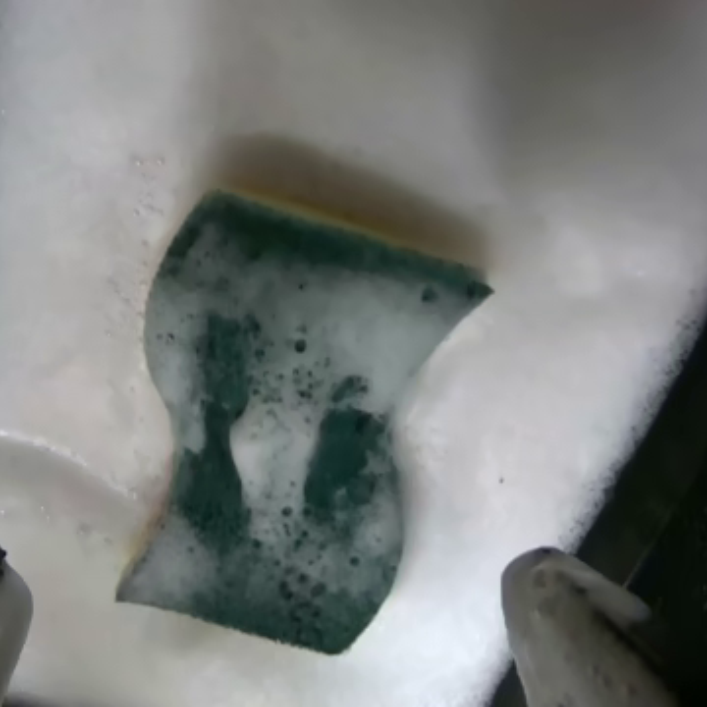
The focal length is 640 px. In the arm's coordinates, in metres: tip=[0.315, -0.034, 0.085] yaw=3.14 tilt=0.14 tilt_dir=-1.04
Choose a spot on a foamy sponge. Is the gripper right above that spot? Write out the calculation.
Foamy sponge: at (301, 313)
Going straight down, the gripper lands at: (282, 389)
Gap right in the image: about 0.004 m
Gap up in the image: about 0.025 m
Image right, in the arm's axes = (cos(yaw), sin(yaw)) = (cos(3.14), sin(3.14)) = (-1.000, 0.002)
Image up, in the arm's axes = (-sin(yaw), cos(yaw)) = (-0.002, -1.000)
Move = gap right * image right + gap up * image up = 0.004 * (-1.000, 0.002) + 0.025 * (-0.002, -1.000) = (-0.004, -0.025) m
Target = tip + move = (0.315, -0.034) + (-0.004, -0.025) = (0.311, -0.059) m
Length of the move = sqrt((-0.004)^2 + (-0.025)^2) = 0.025 m
Lined up (within 0.02 m)? 0.025 >= 0.02, so no
